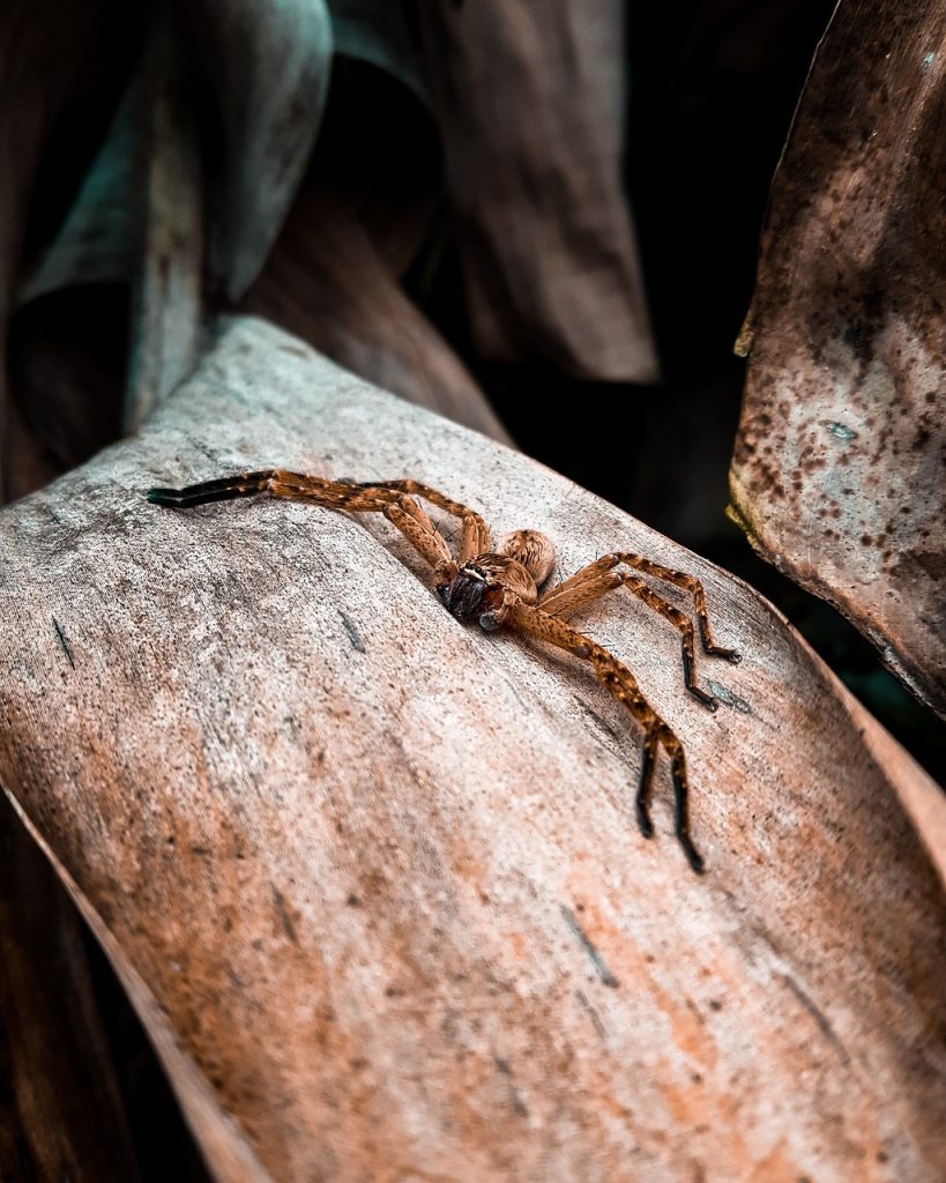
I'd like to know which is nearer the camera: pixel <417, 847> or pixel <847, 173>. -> pixel <417, 847>
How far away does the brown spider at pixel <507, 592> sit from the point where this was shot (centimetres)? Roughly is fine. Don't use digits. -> sixteen centimetres
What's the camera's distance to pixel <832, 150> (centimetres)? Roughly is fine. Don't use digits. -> fifteen centimetres
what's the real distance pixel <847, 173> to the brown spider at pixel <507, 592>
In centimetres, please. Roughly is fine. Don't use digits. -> seven centimetres
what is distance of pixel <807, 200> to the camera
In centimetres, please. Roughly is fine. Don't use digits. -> fifteen centimetres
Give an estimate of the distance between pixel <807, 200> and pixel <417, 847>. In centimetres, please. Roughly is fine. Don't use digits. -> ten centimetres
